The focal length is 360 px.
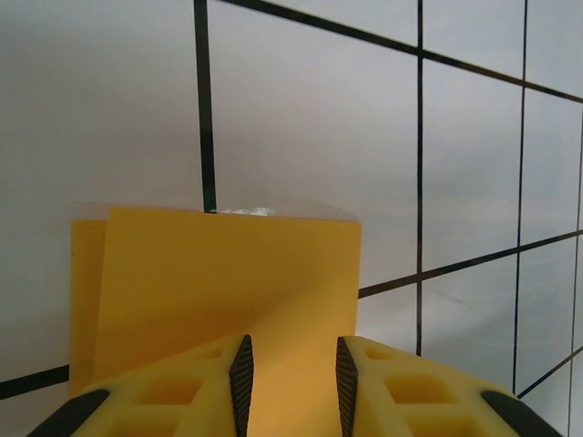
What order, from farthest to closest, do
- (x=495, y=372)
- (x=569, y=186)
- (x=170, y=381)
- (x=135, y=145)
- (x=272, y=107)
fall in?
(x=569, y=186)
(x=495, y=372)
(x=272, y=107)
(x=135, y=145)
(x=170, y=381)

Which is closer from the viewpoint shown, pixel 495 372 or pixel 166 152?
pixel 166 152

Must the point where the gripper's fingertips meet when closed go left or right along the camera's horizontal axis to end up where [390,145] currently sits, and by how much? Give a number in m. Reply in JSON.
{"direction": "right", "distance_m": 0.040}

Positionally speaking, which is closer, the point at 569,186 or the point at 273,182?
the point at 273,182

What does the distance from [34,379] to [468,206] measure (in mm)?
190

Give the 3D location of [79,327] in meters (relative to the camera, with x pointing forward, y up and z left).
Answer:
(0.089, -0.027, 0.052)

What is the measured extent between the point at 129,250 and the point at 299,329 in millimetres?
62

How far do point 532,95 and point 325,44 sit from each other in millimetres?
167

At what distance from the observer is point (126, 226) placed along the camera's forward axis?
0.304 ft

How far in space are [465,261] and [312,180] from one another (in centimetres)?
11.0

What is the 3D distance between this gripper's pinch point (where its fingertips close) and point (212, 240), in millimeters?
39

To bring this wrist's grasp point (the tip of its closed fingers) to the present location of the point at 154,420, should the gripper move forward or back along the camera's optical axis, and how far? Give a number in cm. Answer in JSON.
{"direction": "back", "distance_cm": 3.5}

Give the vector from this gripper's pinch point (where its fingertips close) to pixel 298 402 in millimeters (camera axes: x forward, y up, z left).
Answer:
(33, -30, -2)

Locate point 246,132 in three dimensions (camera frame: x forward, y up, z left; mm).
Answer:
(111, 27, 13)

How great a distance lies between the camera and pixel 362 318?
146 millimetres

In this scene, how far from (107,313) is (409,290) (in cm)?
12.4

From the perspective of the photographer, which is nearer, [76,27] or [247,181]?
[76,27]

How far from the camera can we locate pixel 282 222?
11.9 cm

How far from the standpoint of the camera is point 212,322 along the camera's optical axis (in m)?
0.107

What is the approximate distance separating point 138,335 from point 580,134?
328 mm

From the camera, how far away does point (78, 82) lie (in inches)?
3.36

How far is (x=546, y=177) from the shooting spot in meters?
0.239

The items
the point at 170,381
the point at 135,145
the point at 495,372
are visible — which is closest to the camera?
the point at 170,381

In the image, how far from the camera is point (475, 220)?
19.1cm

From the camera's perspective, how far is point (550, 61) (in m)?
0.231

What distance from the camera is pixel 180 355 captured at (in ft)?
0.257

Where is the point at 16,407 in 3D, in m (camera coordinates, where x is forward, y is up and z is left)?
(0.083, -0.043, 0.063)
